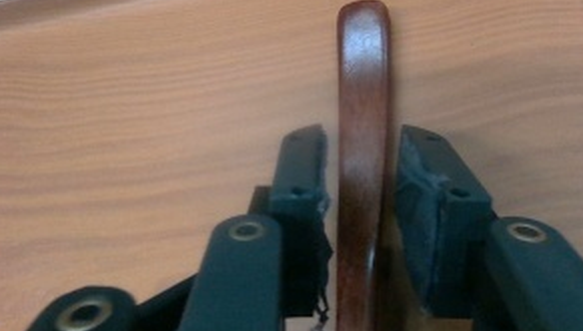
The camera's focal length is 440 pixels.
Pixel (409, 75) to the handle at (361, 63), how far, in centimeters? Answer in JSON.
Answer:
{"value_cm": 1.4}
Pixel (493, 263) to pixel (539, 279), how far, in centimeters? Answer in JSON.
Answer:
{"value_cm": 0.9}
Pixel (295, 149) to pixel (141, 149), how far, in centimeters? Answer in JSON.
Answer:
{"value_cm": 8.0}
Pixel (45, 29) to pixel (213, 29), how far, in centimeters? Answer in JSON.
Answer:
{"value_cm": 9.3}
depth from camera for pixel (539, 279)
I need it in centimeters. Answer in JSON.
Answer:
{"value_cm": 5.7}
From the camera's point of view, how much farther is the handle at (361, 63) than pixel (295, 149), in centimeters? Answer in JSON.
Answer:
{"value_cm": 3.2}
Is pixel (493, 263) nearer to the camera than pixel (213, 29), or the other way round? Answer in JSON.
Answer:
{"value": "pixel (493, 263)"}
